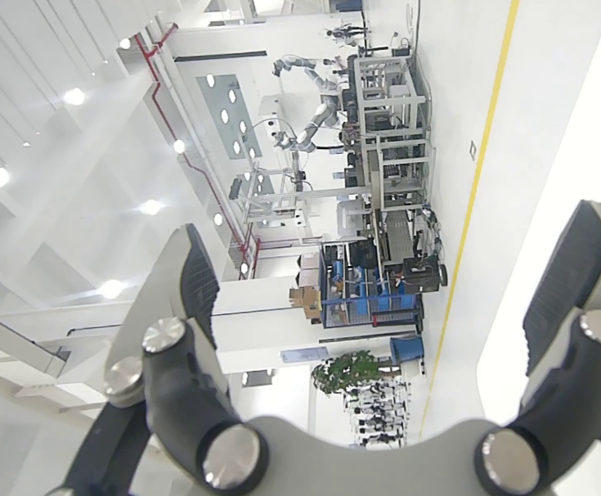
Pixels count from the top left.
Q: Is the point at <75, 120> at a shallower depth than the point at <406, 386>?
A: Yes
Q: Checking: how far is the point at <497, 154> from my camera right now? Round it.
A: 7 feet
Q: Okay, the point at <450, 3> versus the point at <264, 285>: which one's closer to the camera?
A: The point at <450, 3>
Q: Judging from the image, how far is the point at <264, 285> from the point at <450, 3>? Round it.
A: 18 feet
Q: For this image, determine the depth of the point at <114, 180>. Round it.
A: 18 feet
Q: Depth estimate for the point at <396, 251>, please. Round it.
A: 15 feet
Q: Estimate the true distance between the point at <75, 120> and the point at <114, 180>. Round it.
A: 3 feet
